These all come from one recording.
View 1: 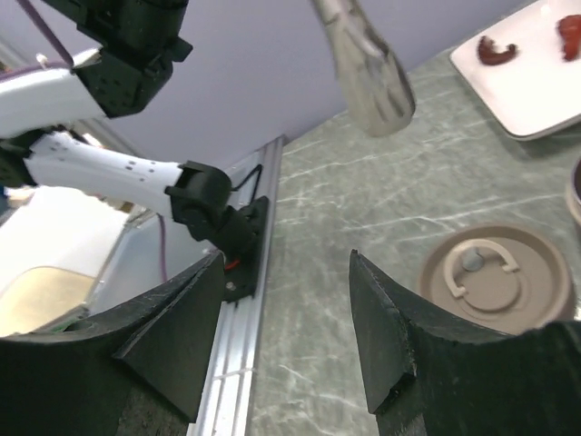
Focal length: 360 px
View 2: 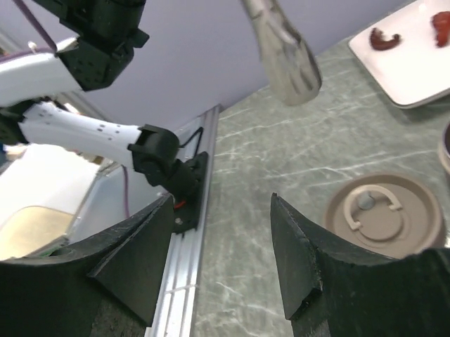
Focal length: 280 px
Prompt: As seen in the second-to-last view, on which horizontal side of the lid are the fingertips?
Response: left

